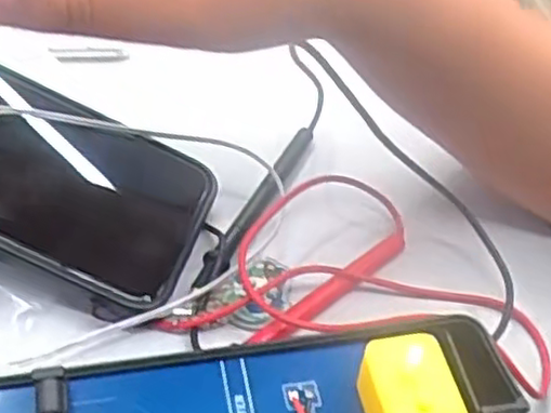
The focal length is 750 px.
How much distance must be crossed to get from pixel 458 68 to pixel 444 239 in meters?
0.086

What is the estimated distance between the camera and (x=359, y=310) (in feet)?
0.970

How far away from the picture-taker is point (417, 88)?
0.266 meters

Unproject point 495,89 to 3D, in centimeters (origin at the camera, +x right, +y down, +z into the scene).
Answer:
(7.9, -4.2, 26.9)

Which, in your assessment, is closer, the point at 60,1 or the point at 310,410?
the point at 60,1

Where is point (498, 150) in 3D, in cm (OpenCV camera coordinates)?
(8.6, -2.2, 29.1)

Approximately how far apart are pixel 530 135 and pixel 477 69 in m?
0.037

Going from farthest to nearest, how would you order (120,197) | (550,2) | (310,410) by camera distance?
(550,2), (120,197), (310,410)

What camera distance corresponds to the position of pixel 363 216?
1.068 ft

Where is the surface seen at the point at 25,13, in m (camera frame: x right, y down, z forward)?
(-0.065, -0.051, 0.194)

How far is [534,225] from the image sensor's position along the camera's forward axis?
1.071ft

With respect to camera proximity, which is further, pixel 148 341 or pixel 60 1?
pixel 148 341

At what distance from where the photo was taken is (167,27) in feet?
0.655

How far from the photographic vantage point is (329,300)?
0.289 m

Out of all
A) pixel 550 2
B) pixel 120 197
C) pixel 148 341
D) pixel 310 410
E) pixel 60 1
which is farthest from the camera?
pixel 550 2

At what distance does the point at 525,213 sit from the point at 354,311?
91mm

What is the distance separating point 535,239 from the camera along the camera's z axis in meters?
0.325

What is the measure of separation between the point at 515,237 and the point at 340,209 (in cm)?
7.7

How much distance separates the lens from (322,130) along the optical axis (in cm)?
34.7

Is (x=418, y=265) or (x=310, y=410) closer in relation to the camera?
(x=310, y=410)

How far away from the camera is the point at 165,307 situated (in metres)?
0.271

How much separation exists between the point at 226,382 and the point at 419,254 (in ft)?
0.396

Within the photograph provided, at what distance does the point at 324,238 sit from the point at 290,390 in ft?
0.325
